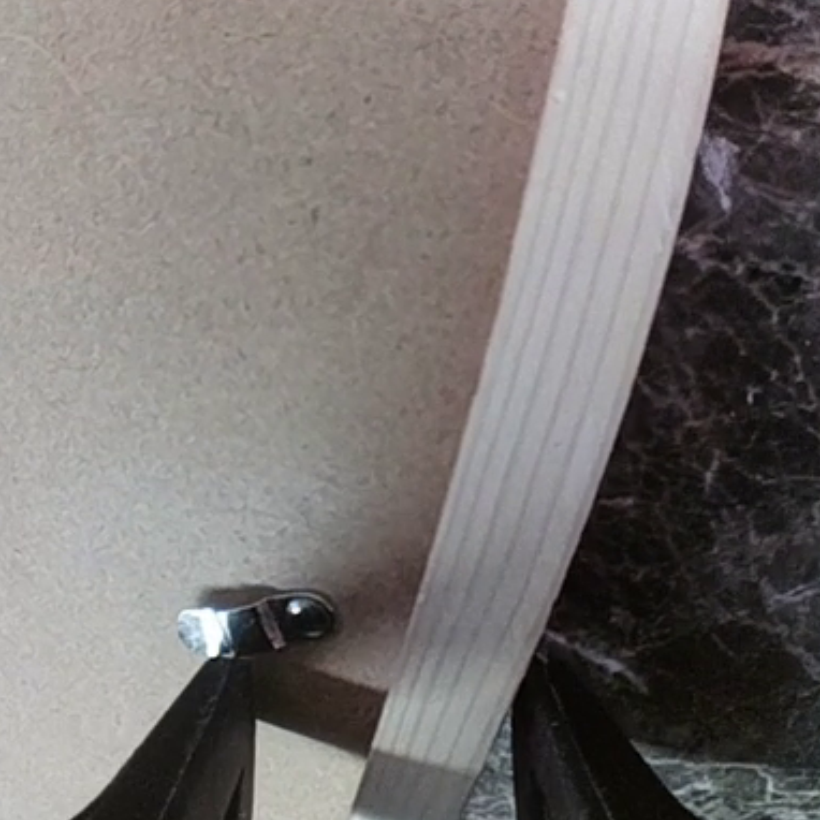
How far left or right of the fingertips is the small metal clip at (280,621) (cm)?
1.5 cm to the left.
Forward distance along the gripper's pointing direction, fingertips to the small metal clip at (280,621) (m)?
Approximately 0.008 m.
